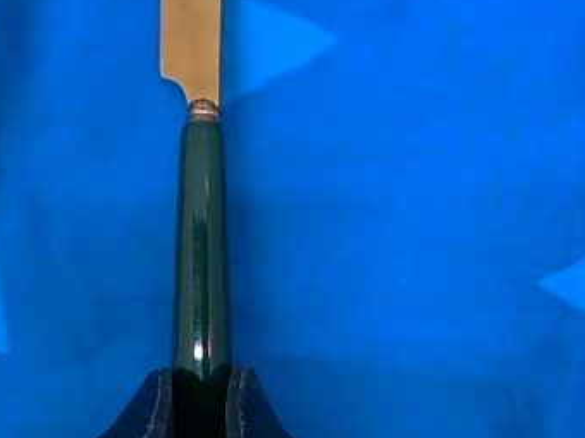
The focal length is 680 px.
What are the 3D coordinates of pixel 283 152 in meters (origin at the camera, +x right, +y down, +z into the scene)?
(-0.002, -0.015, 0.158)

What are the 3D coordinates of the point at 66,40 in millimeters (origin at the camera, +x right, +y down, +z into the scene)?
(-53, -42, 160)

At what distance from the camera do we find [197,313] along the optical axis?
0.446 feet

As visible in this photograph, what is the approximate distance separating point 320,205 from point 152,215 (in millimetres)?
39

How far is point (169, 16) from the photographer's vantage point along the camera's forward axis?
0.15m

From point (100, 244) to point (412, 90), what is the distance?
3.12 inches

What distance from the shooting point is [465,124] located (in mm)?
156

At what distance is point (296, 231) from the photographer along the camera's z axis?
0.516 ft

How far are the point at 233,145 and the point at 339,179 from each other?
0.084ft

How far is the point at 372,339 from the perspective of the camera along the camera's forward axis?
156 mm

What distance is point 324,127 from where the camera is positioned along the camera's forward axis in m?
0.16

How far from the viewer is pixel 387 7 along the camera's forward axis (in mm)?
158

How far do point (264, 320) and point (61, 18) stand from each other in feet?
0.28

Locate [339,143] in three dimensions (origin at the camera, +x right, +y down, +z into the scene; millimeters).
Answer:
(10, -17, 157)

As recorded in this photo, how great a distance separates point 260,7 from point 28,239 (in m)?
0.08

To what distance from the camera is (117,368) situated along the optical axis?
15.8 cm

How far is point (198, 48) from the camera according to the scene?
15.3 centimetres

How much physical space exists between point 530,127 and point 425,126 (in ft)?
0.07
